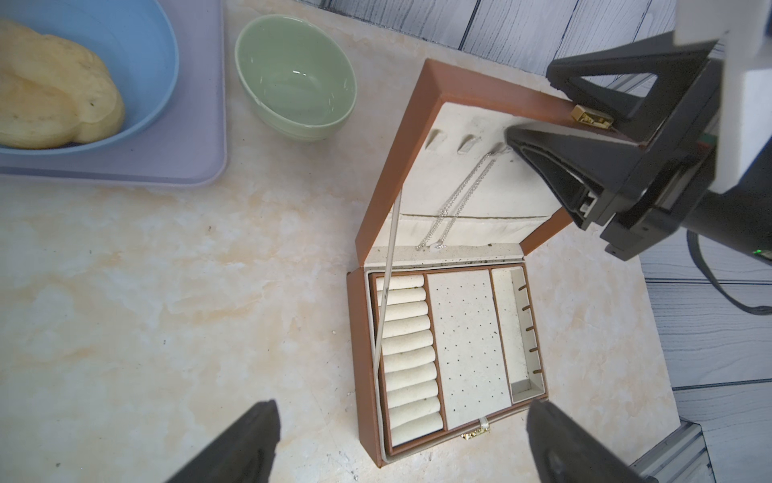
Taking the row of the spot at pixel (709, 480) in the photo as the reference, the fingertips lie above it.
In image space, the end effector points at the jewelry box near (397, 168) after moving up.
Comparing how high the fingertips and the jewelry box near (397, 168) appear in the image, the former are lower.
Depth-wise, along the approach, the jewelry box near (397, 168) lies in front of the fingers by 4 inches.
